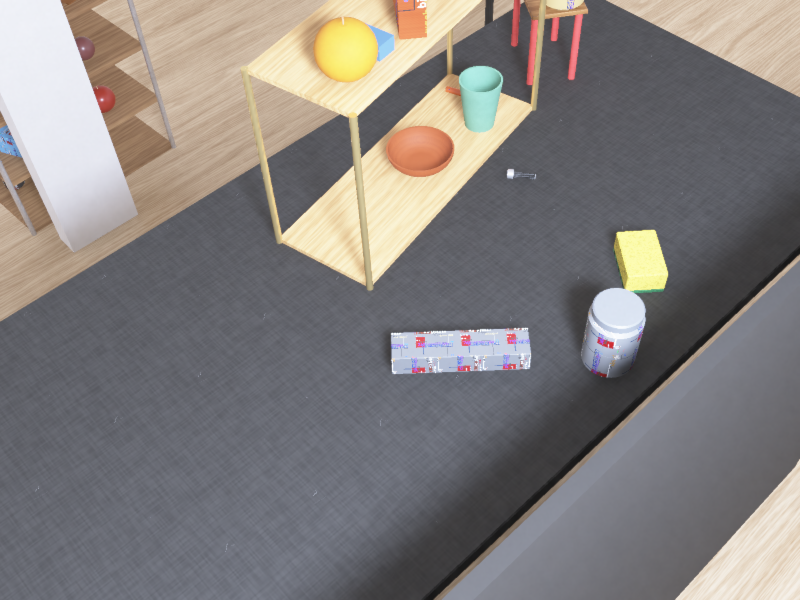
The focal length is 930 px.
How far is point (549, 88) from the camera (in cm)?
164.8
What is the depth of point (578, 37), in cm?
159.4
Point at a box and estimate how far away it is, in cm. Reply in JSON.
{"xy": [460, 351], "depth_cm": 124.8}
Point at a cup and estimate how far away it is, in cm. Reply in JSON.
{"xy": [480, 103], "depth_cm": 151.1}
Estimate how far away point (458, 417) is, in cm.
122.4
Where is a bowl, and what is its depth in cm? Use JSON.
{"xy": [420, 151], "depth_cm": 154.0}
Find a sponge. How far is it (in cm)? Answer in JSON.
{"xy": [640, 261], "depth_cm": 133.1}
